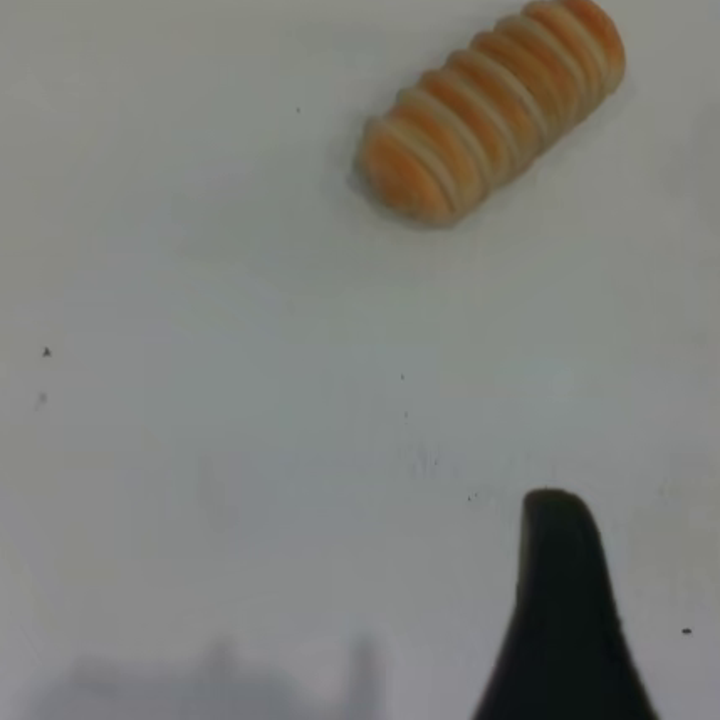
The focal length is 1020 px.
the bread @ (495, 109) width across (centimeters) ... 6.3
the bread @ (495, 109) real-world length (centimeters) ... 14.5
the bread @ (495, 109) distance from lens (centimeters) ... 46.4
